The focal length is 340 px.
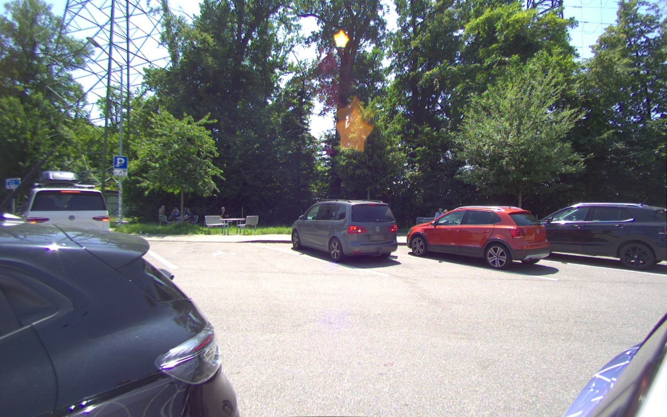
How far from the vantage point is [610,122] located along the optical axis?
21.3 metres

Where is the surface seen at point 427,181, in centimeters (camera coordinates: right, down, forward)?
(707, -157, 2471)

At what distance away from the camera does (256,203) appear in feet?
91.1

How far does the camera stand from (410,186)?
24.6 meters

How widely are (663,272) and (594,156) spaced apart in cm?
1439

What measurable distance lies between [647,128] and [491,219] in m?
18.2

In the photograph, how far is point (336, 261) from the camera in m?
9.02

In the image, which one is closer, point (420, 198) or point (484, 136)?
point (484, 136)

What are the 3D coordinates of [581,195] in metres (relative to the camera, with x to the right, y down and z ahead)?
(14.93, -0.52, 20.37)

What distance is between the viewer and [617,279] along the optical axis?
706 cm

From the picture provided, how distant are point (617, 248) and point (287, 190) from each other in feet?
82.8

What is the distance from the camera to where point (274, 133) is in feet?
93.3

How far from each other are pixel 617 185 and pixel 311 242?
19939mm

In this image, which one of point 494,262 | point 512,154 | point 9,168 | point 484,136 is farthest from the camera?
point 9,168

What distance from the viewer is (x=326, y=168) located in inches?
1180

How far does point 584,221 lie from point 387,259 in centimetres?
539

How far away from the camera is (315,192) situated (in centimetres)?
3060

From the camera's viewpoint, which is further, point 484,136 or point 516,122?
point 484,136

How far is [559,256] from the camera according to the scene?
10.1 m

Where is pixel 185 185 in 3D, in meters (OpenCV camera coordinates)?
(-7.15, -0.94, 17.20)

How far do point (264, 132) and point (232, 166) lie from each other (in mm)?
5136

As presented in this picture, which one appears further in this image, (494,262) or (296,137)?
(296,137)

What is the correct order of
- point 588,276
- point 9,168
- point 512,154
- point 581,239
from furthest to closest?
point 9,168, point 512,154, point 581,239, point 588,276
